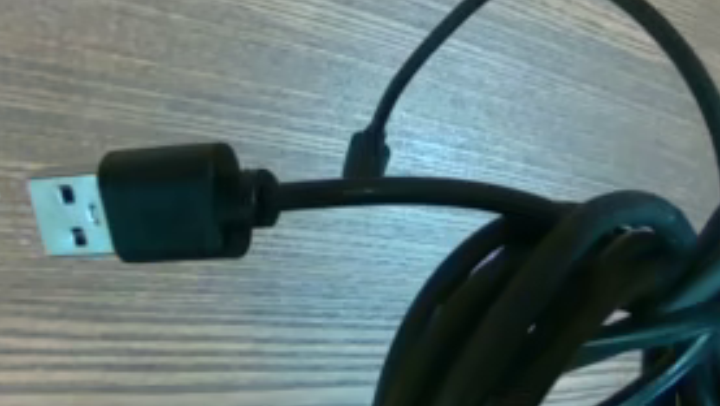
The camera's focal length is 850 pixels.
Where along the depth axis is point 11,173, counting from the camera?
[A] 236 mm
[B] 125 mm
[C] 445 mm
[A]
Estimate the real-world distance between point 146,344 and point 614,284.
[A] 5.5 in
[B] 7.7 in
[B]
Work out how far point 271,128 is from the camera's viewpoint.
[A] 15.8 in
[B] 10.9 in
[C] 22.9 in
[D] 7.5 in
[B]
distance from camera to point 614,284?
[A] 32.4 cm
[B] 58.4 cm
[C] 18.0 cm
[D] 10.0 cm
[D]
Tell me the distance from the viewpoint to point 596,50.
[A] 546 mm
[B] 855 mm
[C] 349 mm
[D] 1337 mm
[C]
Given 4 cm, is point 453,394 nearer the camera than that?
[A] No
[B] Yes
[A]
